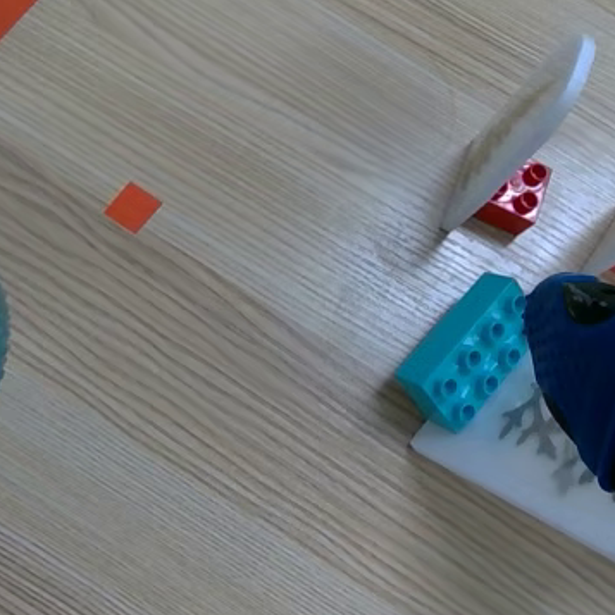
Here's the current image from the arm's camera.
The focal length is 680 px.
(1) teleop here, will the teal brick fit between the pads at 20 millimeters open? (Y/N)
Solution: N
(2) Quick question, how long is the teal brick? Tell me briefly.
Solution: Roughly 66 millimeters.
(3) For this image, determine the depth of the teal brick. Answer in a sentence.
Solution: It's roughly 282 millimeters from the lens.
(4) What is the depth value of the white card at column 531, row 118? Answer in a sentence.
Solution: The depth is 258 millimeters.
